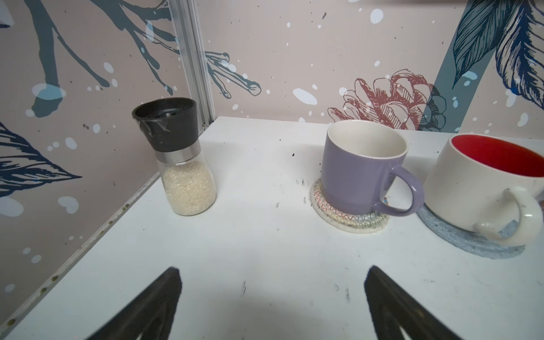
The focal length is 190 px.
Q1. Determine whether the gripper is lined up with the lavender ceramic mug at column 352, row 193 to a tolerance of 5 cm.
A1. nope

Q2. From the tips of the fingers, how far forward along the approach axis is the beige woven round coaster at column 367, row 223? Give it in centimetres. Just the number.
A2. 11.7

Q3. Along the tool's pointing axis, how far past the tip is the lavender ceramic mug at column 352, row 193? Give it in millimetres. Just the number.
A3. 120

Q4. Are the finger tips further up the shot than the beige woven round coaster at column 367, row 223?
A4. nope

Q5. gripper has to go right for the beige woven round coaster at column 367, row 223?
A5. yep

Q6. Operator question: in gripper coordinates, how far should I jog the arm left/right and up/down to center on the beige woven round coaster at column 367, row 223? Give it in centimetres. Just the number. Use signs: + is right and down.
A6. [11.9, 7.6]

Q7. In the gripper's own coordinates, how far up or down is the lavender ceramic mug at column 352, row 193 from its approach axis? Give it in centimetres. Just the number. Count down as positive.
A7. 3.6

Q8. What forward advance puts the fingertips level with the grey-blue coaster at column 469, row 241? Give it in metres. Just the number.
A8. 0.093

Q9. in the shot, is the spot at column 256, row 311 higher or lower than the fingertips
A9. lower

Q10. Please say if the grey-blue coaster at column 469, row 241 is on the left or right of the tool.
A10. right

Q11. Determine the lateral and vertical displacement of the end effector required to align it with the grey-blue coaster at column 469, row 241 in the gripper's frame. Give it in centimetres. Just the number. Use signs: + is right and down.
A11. [22.3, 7.9]

